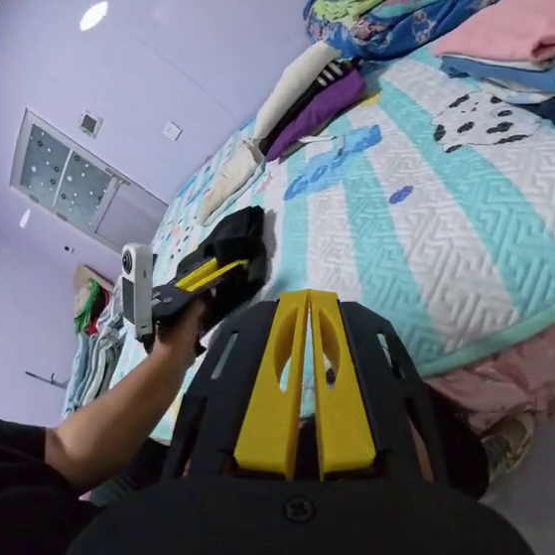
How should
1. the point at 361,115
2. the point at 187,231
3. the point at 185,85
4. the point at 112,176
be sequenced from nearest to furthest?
the point at 361,115
the point at 187,231
the point at 185,85
the point at 112,176

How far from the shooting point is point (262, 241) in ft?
1.79

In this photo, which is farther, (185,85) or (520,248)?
(185,85)

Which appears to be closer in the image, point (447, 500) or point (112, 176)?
point (447, 500)

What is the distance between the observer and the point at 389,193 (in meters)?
0.35

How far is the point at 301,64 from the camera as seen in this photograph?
1.862 ft

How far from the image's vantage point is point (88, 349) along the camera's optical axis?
3.159 feet

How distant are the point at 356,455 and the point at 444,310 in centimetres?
21.6

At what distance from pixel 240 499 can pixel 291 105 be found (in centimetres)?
77.1

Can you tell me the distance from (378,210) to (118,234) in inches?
99.89

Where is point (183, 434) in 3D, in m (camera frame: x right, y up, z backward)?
(-0.026, -0.040, -0.065)

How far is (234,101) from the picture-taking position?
149.0 cm

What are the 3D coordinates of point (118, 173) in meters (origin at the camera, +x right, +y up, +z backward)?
(-1.182, 0.774, -1.847)

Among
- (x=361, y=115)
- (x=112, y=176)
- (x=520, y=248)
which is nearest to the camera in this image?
(x=520, y=248)

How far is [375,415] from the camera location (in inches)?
2.55

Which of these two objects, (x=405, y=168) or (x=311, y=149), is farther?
(x=311, y=149)

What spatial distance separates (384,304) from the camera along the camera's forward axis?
0.27m

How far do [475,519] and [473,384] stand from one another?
0.26 meters

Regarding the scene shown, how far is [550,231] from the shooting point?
16.6 cm

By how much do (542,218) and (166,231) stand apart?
1576 millimetres

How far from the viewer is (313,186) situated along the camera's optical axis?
0.52 meters

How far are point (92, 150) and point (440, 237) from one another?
2.26 metres

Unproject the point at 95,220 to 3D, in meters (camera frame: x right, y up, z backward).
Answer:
(-1.609, 0.512, -2.201)
